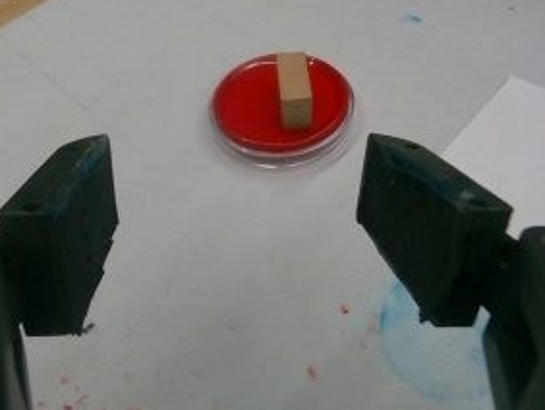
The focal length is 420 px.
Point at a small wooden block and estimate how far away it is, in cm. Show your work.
Position in the image: (292, 60)
Edges: (292, 54), (298, 129)
Span in pixels = sqrt((298 - 292)^2 + (129 - 54)^2) = 75 px
Actual span: about 4.0 cm
Distance = focal length * actual span / span in pixels = 420 * 4.0 / 75 = 22.4 cm
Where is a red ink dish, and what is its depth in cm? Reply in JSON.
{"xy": [252, 132], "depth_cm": 22.5}
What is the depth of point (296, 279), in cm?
18.8
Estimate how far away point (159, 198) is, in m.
0.226
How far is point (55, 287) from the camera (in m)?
0.078
